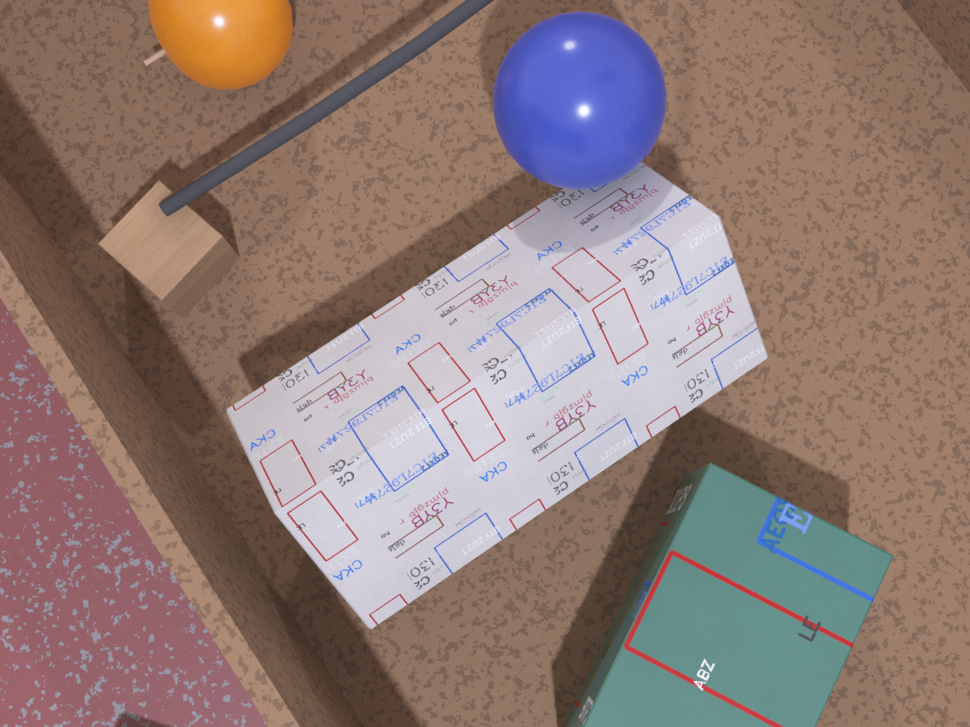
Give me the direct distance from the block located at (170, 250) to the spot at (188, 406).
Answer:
That's roughly 7.1 cm.
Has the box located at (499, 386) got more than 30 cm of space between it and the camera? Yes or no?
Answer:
yes
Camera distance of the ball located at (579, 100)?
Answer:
Close to 43.5 cm.
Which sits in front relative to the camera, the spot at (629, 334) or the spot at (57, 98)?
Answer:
The nearer one is the spot at (629, 334).
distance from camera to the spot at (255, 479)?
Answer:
That's 52.7 cm.
